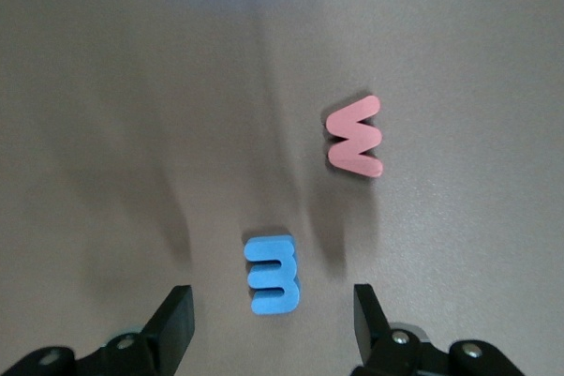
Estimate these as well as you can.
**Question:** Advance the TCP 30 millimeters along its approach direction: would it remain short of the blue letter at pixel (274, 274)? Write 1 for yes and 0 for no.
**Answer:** 0

